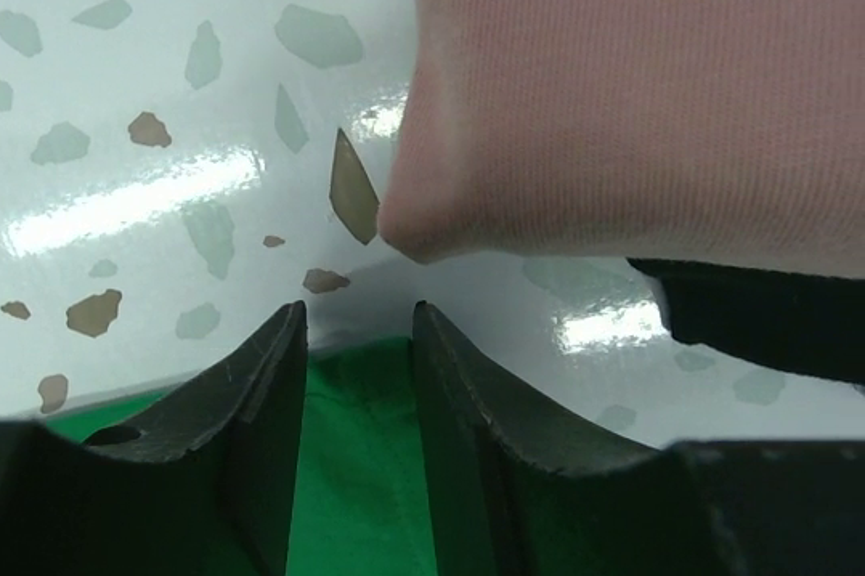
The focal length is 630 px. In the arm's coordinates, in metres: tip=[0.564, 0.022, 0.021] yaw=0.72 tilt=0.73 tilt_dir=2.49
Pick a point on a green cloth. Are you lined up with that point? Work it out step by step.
Green cloth: at (360, 563)
Spot straight below the gripper: (362, 313)
Gap right in the image: about -0.002 m
Gap up in the image: about -0.072 m
Image right, in the arm's axes = (cos(yaw), sin(yaw)) = (cos(0.72), sin(0.72)) = (0.752, 0.659)
Image up, in the arm's axes = (-sin(yaw), cos(yaw)) = (-0.659, 0.752)
Move = gap right * image right + gap up * image up = -0.002 * (0.752, 0.659) + (-0.072) * (-0.659, 0.752) = (0.046, -0.055) m
New position = tip + move = (0.564, 0.022) + (0.046, -0.055) = (0.610, -0.033) m
Distance to move = sqrt(0.046^2 + (-0.055)^2) = 0.072 m
Lined up (within 0.02 m)? 0.072 >= 0.02, so no
